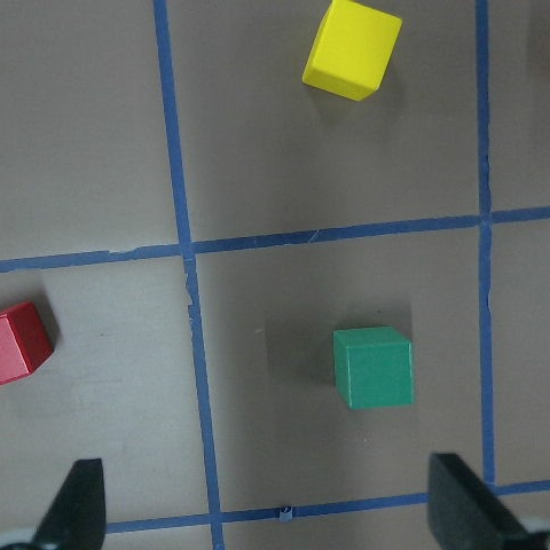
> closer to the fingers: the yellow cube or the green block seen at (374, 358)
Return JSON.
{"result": "green block"}
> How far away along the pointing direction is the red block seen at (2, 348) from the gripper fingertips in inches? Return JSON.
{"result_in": 9.1}
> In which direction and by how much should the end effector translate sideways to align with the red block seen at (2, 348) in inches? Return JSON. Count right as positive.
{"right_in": -6.9}
